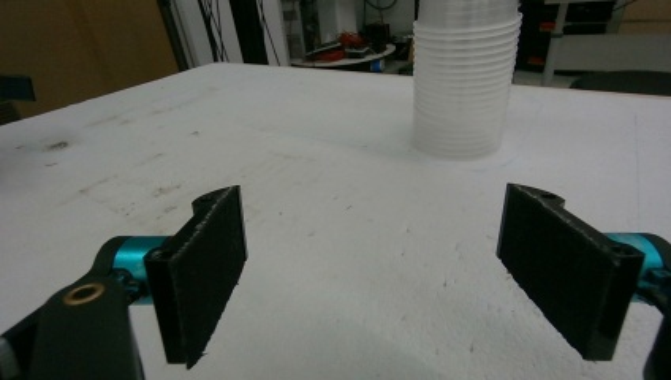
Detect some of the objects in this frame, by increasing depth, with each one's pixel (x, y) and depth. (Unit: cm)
clear plastic cup stack: [464, 49]; 21.7 cm
black chair: [641, 83]; 90.2 cm

